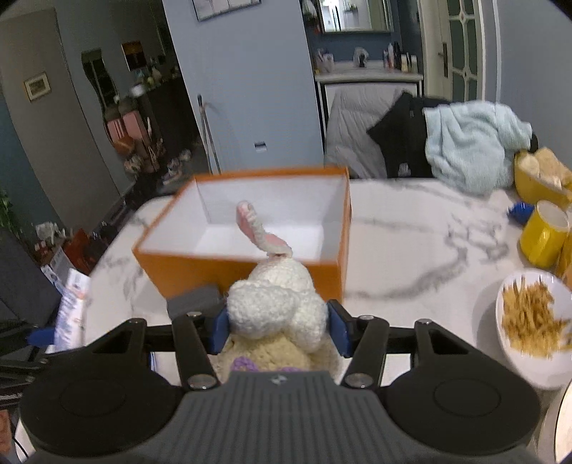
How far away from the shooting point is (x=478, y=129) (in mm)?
465

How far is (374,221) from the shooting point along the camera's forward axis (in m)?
0.482

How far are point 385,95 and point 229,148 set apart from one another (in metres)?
1.437

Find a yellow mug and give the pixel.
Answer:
(543, 232)

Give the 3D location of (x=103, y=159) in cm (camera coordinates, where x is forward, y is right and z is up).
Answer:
(217.6, -179.6, 81.7)

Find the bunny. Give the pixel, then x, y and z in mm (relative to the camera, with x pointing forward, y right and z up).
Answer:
(275, 307), at (115, -3, -29)

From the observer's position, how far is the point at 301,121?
177.7cm

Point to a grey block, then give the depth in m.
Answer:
(193, 303), 0.315 m

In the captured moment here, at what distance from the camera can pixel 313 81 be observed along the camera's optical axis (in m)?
1.565

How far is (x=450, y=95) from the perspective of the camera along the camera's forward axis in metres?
1.310

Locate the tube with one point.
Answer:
(72, 310)

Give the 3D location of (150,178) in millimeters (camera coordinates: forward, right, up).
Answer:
(2516, -1379, 647)

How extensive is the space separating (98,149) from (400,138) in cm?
264.1

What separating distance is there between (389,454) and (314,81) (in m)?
1.926

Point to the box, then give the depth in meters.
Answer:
(247,260), 0.292 meters

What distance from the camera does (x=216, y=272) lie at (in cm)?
32.1

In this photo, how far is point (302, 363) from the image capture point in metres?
0.113

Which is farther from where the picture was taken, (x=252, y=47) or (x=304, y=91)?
(x=304, y=91)

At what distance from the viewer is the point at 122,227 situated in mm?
2095

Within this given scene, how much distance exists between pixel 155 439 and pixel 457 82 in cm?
186.9

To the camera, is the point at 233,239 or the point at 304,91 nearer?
the point at 233,239

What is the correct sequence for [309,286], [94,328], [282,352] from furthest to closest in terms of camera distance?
1. [94,328]
2. [309,286]
3. [282,352]
